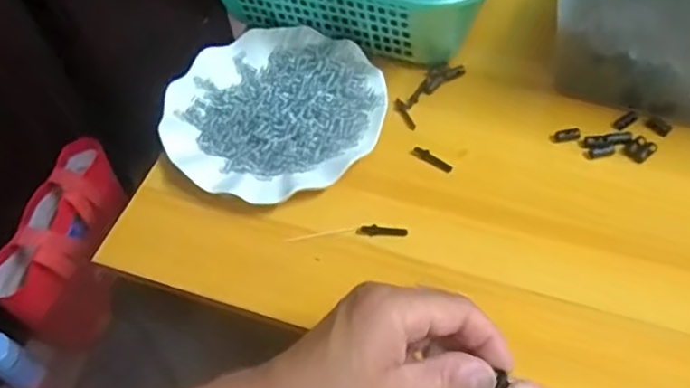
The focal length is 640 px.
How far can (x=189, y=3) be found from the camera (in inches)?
43.31

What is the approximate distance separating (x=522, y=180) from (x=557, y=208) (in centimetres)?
3.5

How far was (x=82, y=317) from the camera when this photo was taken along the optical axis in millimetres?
900

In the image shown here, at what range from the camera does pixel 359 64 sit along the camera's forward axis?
55.1 cm

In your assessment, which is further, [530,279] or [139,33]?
[139,33]

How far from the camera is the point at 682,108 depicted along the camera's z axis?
51.0 centimetres

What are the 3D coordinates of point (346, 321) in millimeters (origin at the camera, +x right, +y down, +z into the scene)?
(1, 64, 323)

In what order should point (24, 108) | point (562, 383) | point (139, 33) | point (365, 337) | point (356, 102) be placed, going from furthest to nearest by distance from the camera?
point (139, 33) > point (24, 108) > point (356, 102) > point (562, 383) > point (365, 337)

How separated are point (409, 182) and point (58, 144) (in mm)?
623

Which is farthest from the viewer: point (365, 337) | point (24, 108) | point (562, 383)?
point (24, 108)

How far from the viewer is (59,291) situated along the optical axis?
86.6 centimetres

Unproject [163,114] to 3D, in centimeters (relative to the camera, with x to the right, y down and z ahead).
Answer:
(-15.1, -6.6, 53.5)

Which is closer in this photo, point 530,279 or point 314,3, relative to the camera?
point 530,279

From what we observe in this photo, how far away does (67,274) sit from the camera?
869 mm

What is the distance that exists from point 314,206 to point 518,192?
6.34 inches

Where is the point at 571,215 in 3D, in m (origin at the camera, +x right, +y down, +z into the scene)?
(0.176, 0.017, 0.493)

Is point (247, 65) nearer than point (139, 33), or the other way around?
point (247, 65)

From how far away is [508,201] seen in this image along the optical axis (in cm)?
50.2

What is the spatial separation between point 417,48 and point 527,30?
0.109 meters

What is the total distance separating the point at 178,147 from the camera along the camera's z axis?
0.517m

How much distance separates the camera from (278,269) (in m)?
0.469

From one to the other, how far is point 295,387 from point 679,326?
0.960ft

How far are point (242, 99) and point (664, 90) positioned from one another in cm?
34.1
